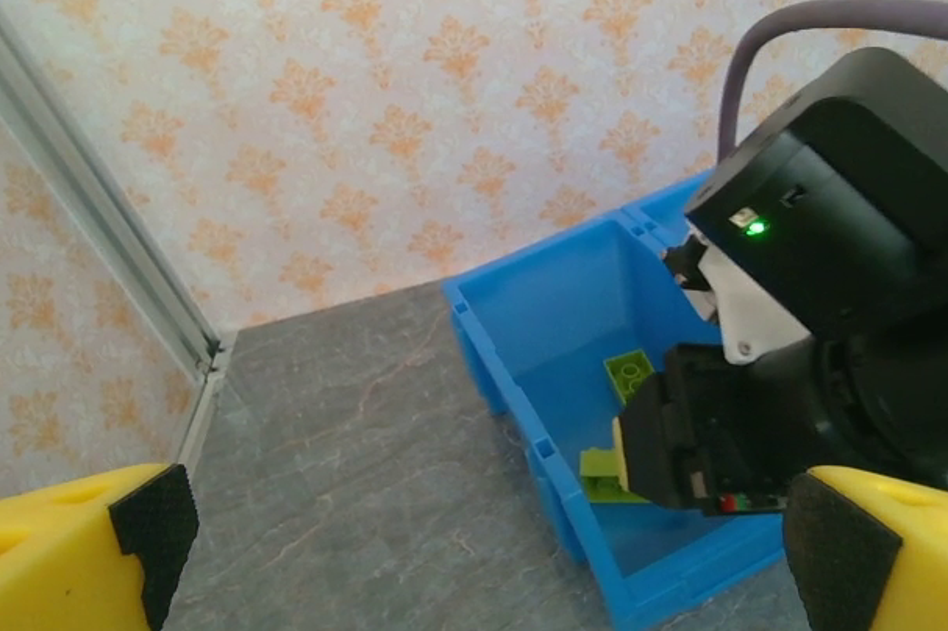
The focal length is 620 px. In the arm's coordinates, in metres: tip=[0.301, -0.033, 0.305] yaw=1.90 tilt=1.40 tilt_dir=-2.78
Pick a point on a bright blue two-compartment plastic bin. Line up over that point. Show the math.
Bright blue two-compartment plastic bin: at (589, 295)
Where the gripper would land: below the image
Offset right in the image ≈ 0.034 m
Offset up in the image ≈ 0.334 m
Image right, in the arm's axes = (cos(yaw), sin(yaw)) = (cos(1.90), sin(1.90)) = (-0.323, 0.946)
Image up, in the arm's axes = (-sin(yaw), cos(yaw)) = (-0.946, -0.323)
Move = offset right · image right + offset up · image up = 0.034 · (-0.323, 0.946) + 0.334 · (-0.946, -0.323) = (-0.327, -0.076) m
Goal = tip + move = (0.301, -0.033) + (-0.327, -0.076) = (-0.026, -0.109) m
Length of the move = √((-0.327)² + (-0.076)²) = 0.336 m
Already lined up (within 0.02 m)? 0.336 ≥ 0.02, so no
